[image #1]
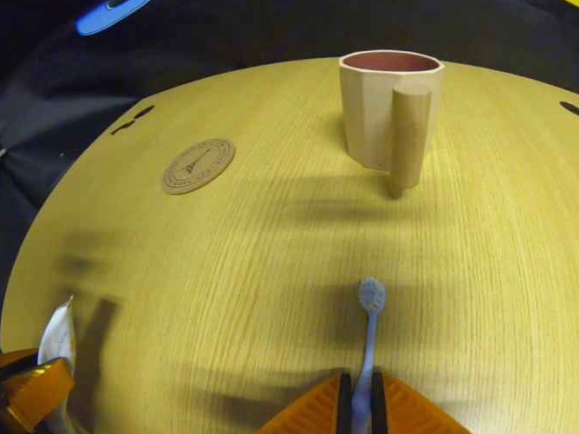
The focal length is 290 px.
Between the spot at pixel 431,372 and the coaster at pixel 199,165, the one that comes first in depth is the spot at pixel 431,372.
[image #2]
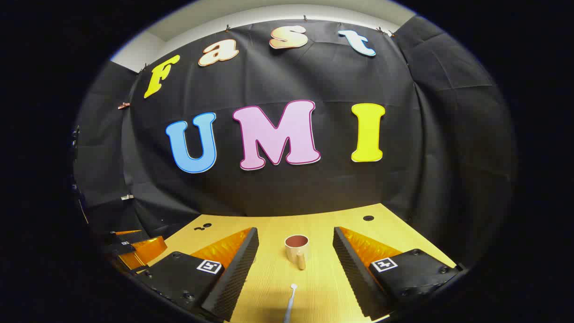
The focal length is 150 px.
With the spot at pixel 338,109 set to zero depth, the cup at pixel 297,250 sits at -24 centimetres.
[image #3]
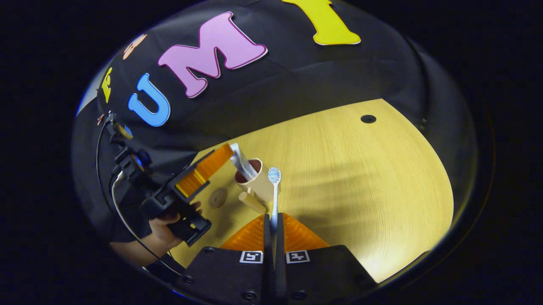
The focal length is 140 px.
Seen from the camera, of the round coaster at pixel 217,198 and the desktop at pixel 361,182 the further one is the round coaster.
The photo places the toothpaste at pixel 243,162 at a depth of 26 centimetres.
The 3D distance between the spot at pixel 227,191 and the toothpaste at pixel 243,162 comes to 23 centimetres.
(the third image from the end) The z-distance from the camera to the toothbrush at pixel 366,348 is 13 centimetres.
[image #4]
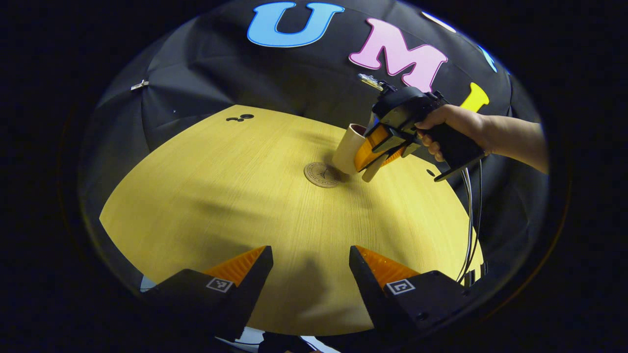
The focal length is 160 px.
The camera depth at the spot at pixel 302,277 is 18 centimetres.
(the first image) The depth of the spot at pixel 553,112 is 25 centimetres.
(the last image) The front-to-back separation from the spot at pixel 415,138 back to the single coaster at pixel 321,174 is 15 centimetres.
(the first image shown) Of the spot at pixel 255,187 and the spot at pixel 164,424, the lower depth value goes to the spot at pixel 164,424.
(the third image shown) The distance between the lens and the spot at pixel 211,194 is 46 centimetres.
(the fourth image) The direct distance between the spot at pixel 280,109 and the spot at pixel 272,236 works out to 61 centimetres.
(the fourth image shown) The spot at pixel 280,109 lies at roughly 62 centimetres from the camera.
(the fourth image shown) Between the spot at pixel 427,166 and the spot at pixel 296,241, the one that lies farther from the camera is the spot at pixel 427,166.
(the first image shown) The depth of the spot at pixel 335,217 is 20 centimetres.
